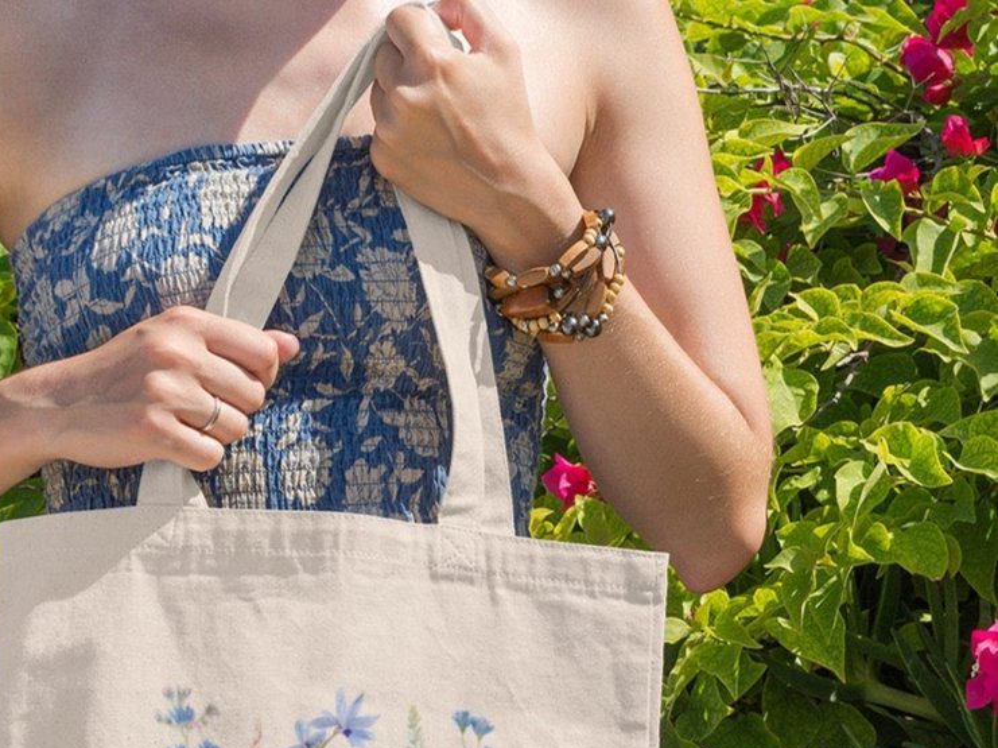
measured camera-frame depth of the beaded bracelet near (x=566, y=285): 150 cm
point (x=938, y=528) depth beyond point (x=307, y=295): 55 cm
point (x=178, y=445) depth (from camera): 143 cm
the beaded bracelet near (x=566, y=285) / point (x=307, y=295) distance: 13 cm
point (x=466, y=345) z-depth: 146 cm
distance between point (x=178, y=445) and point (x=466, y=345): 15 cm
